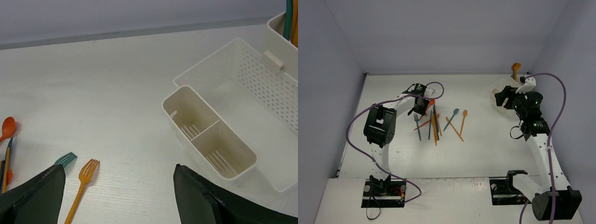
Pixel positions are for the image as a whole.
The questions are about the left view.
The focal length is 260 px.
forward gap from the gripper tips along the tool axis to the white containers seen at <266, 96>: 22.1 cm
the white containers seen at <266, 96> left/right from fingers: right by 22.8 cm
